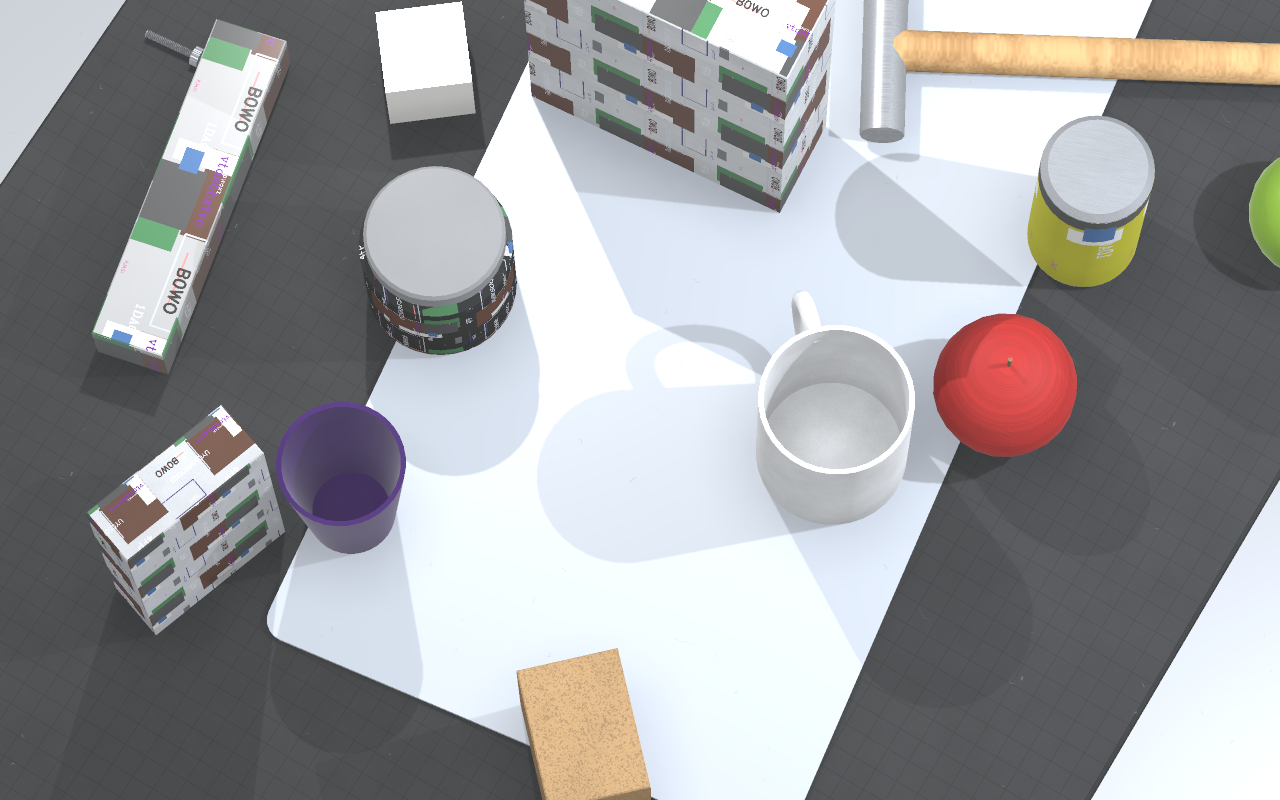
The range from the camera to the cube at x=425, y=62 is 2.97 m.
The jar at x=438, y=260 has a depth from the camera of 2.88 m.
From where the picture was taken, the bolt at x=178, y=47 is about 3.02 m away.
The estimated depth of the box at x=191, y=196 from the camera is 2.96 m.
Looking through the camera, the spot at x=330, y=483 is about 2.94 m away.
Along the camera's viewing axis, the spot at x=541, y=25 is 2.89 m out.
Measured point to point, the spot at x=724, y=197 and the box at x=191, y=196 are 0.32 m apart.
From the viewpoint of this photo, the spot at x=724, y=197 is 3.00 m away.
